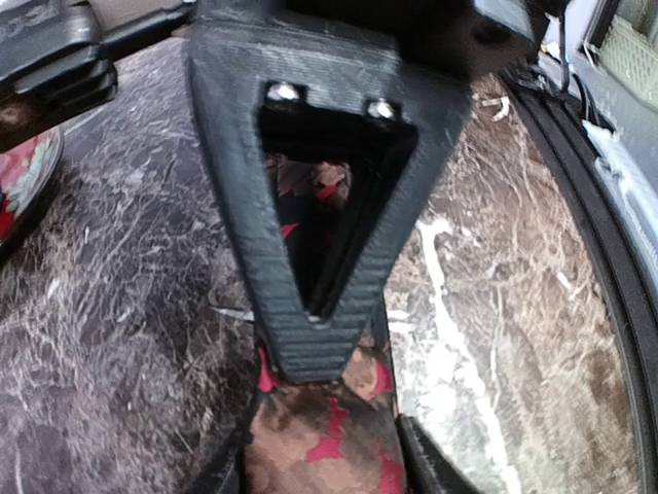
Operator: What is the current distance between the fingertips and the red floral saucer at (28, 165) (cm)?
Robot: 21.0 centimeters
